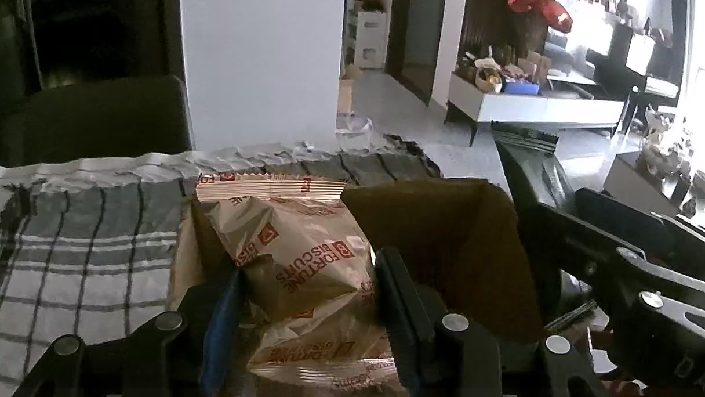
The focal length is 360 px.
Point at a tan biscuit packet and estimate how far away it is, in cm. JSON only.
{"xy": [304, 253], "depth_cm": 10.2}
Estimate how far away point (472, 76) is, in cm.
209.0
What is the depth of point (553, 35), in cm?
220.7
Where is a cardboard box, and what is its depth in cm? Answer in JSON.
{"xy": [455, 235], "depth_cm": 28.2}
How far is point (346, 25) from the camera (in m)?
3.433
